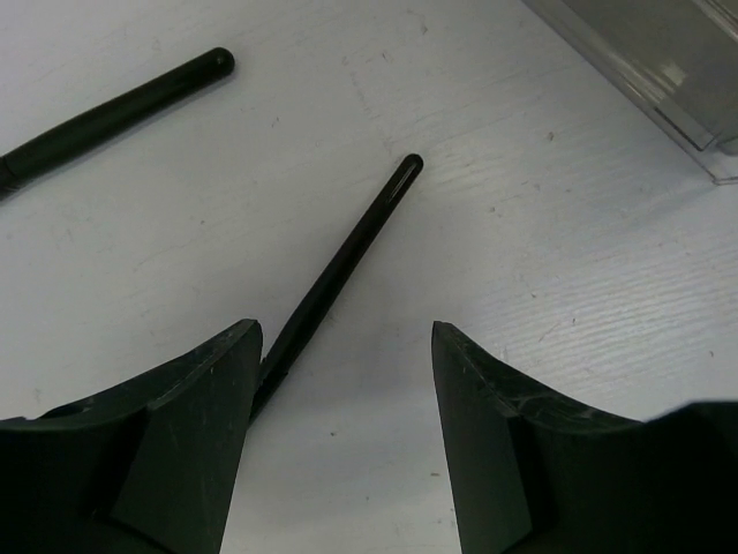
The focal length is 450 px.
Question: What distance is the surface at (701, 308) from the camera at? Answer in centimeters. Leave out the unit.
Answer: 17.0

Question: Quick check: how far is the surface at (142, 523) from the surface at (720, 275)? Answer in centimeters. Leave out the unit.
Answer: 20.0

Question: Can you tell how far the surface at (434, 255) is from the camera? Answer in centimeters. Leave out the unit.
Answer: 18.3

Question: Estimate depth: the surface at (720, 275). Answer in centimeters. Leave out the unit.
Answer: 16.8

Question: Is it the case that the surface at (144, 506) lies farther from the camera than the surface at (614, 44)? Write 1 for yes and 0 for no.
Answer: 0

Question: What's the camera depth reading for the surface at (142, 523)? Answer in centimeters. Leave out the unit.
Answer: 7.3

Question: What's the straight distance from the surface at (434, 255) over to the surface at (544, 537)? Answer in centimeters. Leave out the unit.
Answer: 12.9

